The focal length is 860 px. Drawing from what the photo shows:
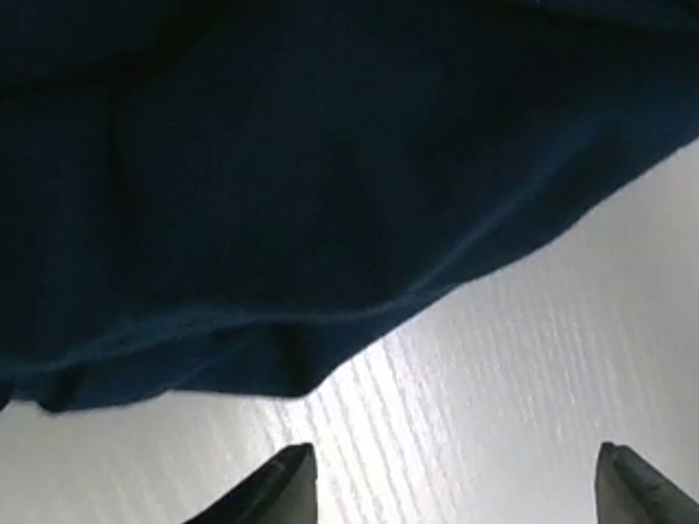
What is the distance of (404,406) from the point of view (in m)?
0.214

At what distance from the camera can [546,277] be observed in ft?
0.754

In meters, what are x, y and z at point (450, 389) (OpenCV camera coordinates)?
(0.026, 0.032, 0.219)

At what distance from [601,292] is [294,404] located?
0.094m

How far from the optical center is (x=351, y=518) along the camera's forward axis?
8.28 inches

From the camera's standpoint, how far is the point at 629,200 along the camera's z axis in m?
0.240

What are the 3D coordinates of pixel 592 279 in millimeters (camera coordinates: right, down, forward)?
(68, 4, 237)

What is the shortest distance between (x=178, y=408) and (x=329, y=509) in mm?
46

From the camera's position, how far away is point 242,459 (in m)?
0.198

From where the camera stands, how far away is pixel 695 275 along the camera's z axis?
25.3cm

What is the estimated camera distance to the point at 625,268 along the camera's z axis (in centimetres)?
24.1

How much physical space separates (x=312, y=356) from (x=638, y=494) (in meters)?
0.095

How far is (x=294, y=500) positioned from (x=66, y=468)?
0.070 m

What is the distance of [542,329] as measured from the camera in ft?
0.755

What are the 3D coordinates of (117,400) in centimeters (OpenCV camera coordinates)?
(-4.6, 2.8, 17.8)

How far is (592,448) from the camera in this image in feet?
0.791

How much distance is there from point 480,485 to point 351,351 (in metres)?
0.057
